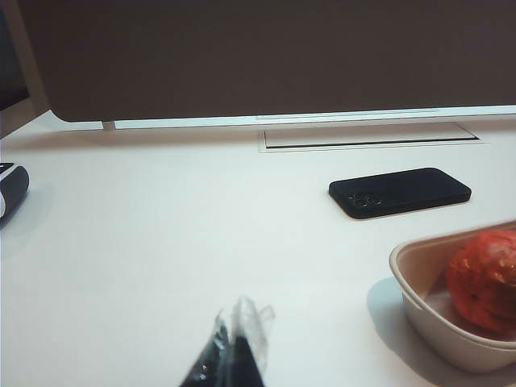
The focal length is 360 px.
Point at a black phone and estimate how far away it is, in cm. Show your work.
Location: (399, 192)
Opposite edges: (336, 202), (462, 183)
Size in the image = sqrt((462 - 336)^2 + (202 - 183)^2) = 127 px
Real size: about 17.0 cm
Distance from the camera = focal length * real size / size in the image = 360 * 17.0 / 127 = 48.2 cm
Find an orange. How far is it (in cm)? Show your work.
Location: (485, 278)
Opposite edges: (480, 231), (480, 327)
Size in the image = 327 - 231 = 96 px
Real size: about 7.1 cm
Distance from the camera = focal length * real size / size in the image = 360 * 7.1 / 96 = 26.6 cm
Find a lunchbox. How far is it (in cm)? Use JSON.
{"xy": [439, 332], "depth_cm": 24.1}
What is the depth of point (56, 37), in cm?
63.2
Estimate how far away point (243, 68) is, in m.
0.673
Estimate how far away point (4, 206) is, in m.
0.421
